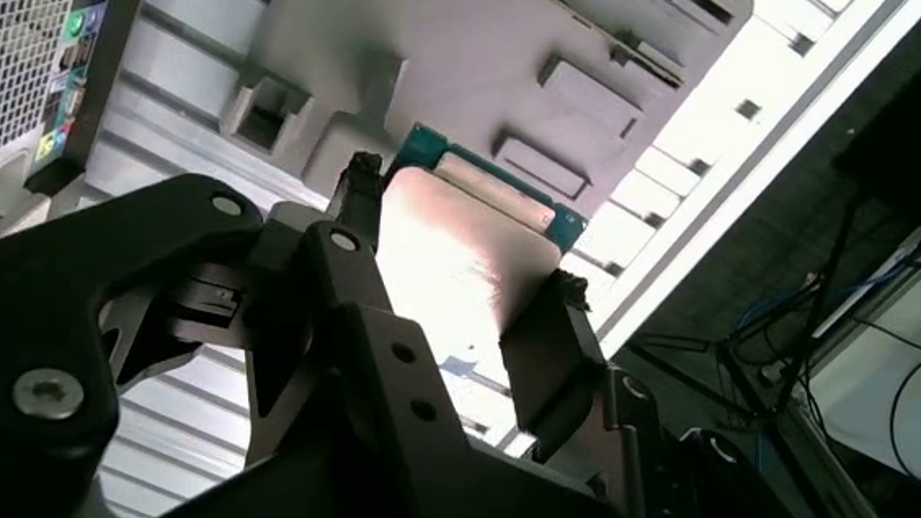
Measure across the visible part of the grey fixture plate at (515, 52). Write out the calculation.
Real size ~ 24.1 cm
Opposite edges: (258, 30), (707, 69)
Size in the image = sqrt((707 - 258)**2 + (69 - 30)**2) = 451 px
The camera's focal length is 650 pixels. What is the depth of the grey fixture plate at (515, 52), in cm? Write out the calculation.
Distance from the camera = focal length * real size / size in the image = 650 * 24.1 / 451 = 34.7 cm
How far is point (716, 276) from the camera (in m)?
1.358
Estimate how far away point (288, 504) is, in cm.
6.8
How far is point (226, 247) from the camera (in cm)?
10.0
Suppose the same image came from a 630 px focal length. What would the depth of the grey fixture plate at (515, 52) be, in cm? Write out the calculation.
Distance from the camera = focal length * real size / size in the image = 630 * 24.1 / 451 = 33.7 cm
